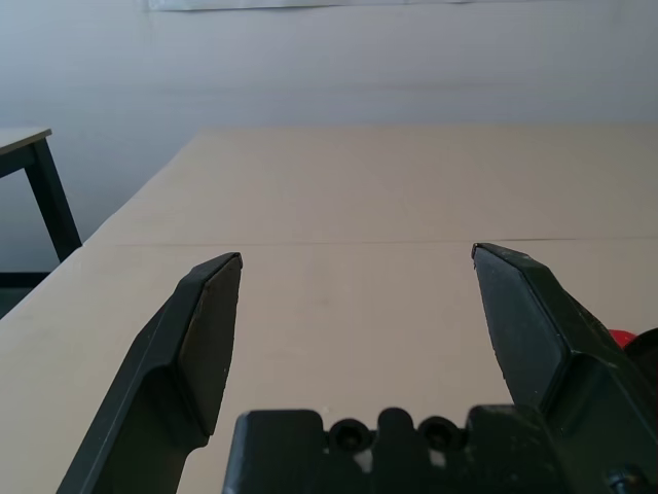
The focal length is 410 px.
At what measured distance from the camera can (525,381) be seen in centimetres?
8.9

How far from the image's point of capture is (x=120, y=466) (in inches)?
2.58

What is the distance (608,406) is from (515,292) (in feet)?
0.10

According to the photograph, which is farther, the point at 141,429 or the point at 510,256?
the point at 510,256

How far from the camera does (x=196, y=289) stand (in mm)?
97

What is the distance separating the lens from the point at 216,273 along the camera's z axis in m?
0.11

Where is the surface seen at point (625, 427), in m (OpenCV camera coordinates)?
(0.049, 0.029, 0.066)

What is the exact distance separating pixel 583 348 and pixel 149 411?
82mm

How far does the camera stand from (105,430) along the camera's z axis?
6.6 cm

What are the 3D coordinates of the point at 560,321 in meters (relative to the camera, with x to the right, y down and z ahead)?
(0.047, 0.015, 0.081)

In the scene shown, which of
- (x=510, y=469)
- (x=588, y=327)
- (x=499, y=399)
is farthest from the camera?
(x=499, y=399)

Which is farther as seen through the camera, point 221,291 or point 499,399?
point 499,399

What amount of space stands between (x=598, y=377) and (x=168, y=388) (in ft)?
0.26

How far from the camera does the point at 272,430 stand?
62mm

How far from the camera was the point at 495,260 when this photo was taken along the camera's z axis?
0.11 m

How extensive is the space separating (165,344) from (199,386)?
0.52 inches

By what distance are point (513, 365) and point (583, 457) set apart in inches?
0.93

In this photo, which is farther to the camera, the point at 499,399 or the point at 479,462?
the point at 499,399

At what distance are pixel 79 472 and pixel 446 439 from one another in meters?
0.06

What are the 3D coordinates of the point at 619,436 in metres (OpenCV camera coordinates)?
(0.049, 0.032, 0.068)

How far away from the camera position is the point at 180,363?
79 mm

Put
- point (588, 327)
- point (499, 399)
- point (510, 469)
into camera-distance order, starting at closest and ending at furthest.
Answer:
1. point (510, 469)
2. point (588, 327)
3. point (499, 399)

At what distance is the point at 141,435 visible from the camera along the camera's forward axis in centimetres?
7.2
